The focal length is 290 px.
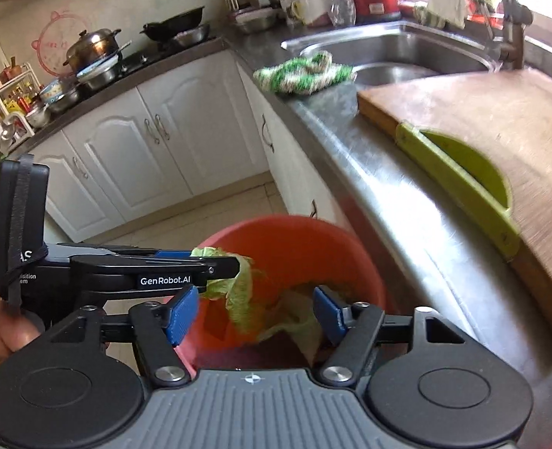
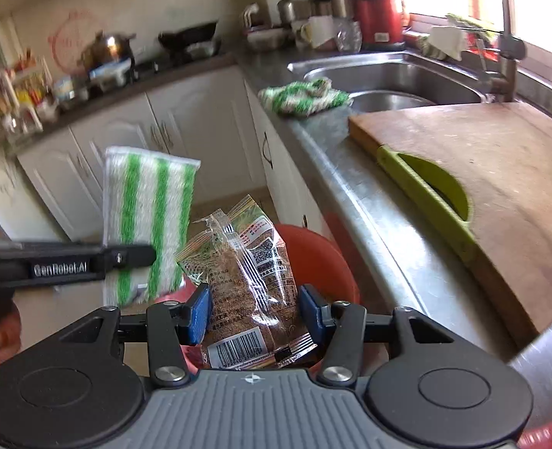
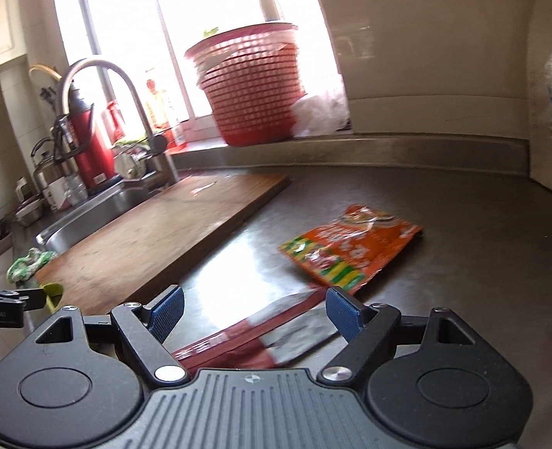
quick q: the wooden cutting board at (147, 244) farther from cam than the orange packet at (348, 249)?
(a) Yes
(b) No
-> a
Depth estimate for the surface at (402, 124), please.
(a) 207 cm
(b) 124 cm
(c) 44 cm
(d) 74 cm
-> c
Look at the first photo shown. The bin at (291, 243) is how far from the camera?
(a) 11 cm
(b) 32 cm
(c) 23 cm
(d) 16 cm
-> b
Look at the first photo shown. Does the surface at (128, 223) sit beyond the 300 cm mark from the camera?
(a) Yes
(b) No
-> b
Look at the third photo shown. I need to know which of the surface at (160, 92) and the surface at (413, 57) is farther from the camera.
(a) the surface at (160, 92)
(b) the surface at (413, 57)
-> a
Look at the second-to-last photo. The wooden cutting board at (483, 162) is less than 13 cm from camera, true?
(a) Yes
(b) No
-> b
